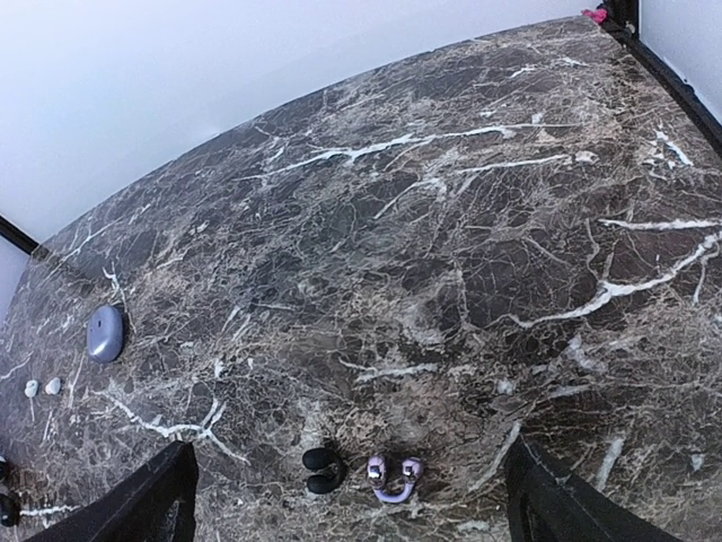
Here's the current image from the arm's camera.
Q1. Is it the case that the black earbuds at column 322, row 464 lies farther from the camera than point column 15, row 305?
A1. nope

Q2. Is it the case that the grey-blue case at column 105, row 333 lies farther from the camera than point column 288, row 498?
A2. yep

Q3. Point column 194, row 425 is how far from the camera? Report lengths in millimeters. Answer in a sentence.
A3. From where the picture was taken, point column 194, row 425 is about 252 mm away.

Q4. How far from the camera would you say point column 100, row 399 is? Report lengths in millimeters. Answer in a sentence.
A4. The range from the camera to point column 100, row 399 is 315 mm.

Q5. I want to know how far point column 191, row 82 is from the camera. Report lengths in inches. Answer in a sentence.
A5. The camera is separated from point column 191, row 82 by 17.1 in.

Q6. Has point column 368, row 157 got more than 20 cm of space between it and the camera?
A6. yep

